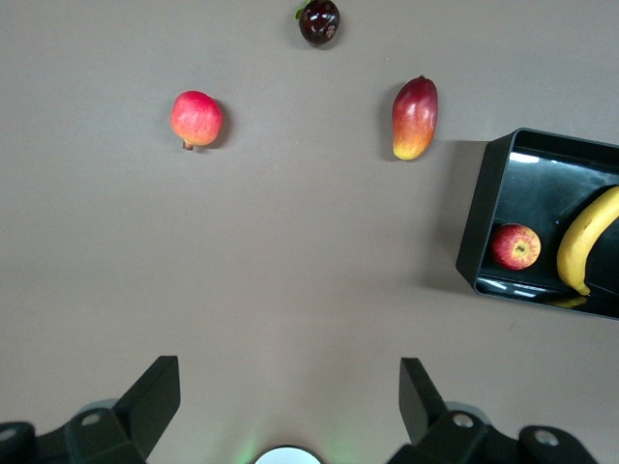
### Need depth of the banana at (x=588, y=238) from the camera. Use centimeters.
Roughly 59.4 cm from the viewpoint.

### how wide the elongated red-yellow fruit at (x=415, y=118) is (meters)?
About 0.065 m, judging by the image.

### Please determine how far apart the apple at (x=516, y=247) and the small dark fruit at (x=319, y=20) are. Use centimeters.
approx 44.8 cm

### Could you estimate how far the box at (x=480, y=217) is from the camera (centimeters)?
57.8 cm, roughly.

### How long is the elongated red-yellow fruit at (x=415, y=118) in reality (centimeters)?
close to 11.7 cm

